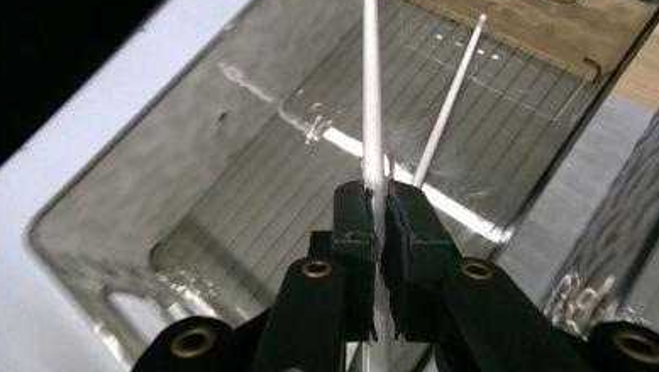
Using depth, how far is the spot at (188, 303) from the spot at (117, 122), in mm? Format: JSON
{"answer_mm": 147}

Using depth, how far is the spot at (641, 5) from the spot at (212, 5), in mm? Format: JSON
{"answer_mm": 277}

Using depth, how far is the spot at (158, 190) from the spot at (34, 281), in mm? Format: JSON
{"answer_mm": 116}

200 millimeters: is the spot at (212, 5) farther than that from the camera? Format: JSON
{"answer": true}

What's the depth to the spot at (34, 281), in mm? Format: JSON
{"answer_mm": 237}

